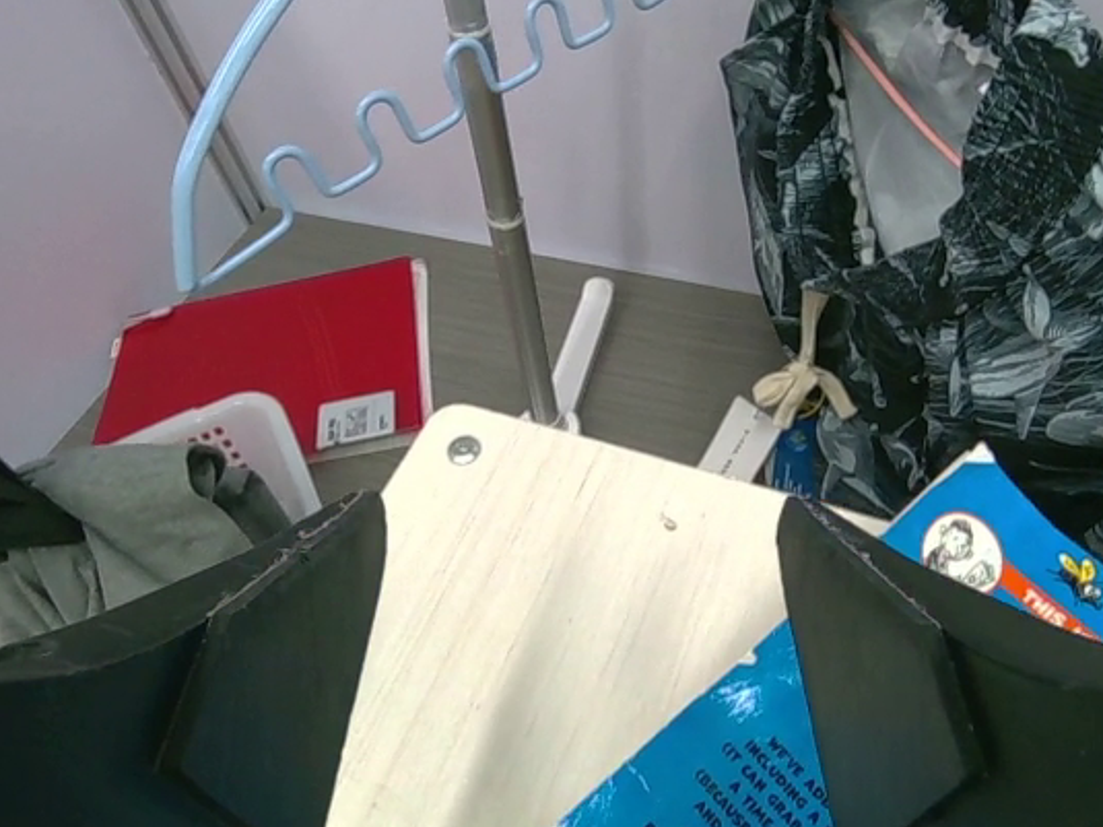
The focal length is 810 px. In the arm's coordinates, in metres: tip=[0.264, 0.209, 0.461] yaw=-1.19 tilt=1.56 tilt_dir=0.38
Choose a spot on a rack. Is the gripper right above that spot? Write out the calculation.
Rack: at (477, 85)
Spot straight below the gripper: (626, 705)
Error right in the picture ≈ -0.069 m
Error up in the picture ≈ 0.324 m
Picture right, in the arm's axes = (cos(yaw), sin(yaw)) = (cos(-1.19), sin(-1.19)) = (0.372, -0.928)
Picture up, in the arm's axes = (-sin(yaw), cos(yaw)) = (0.928, 0.372)
Move = error right × picture right + error up × picture up = -0.069 × (0.372, -0.928) + 0.324 × (0.928, 0.372) = (0.275, 0.185) m
Target = tip + move = (0.264, 0.209) + (0.275, 0.185) = (0.539, 0.394) m
Distance to move = √(0.275² + 0.185²) = 0.331 m
Lined up (within 0.02 m)? 0.331 ≥ 0.02, so no
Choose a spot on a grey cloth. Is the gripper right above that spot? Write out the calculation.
Grey cloth: at (165, 514)
Spot straight below the gripper: (626, 705)
Error right in the picture ≈ -0.274 m
Error up in the picture ≈ 0.168 m
Picture right, in the arm's axes = (cos(yaw), sin(yaw)) = (cos(-1.19), sin(-1.19)) = (0.372, -0.928)
Picture up, in the arm's axes = (-sin(yaw), cos(yaw)) = (0.928, 0.372)
Move = error right × picture right + error up × picture up = -0.274 × (0.372, -0.928) + 0.168 × (0.928, 0.372) = (0.054, 0.317) m
Target = tip + move = (0.264, 0.209) + (0.054, 0.317) = (0.318, 0.526) m
Distance to move = √(0.054² + 0.317²) = 0.322 m
Lined up (within 0.02 m)? 0.322 ≥ 0.02, so no
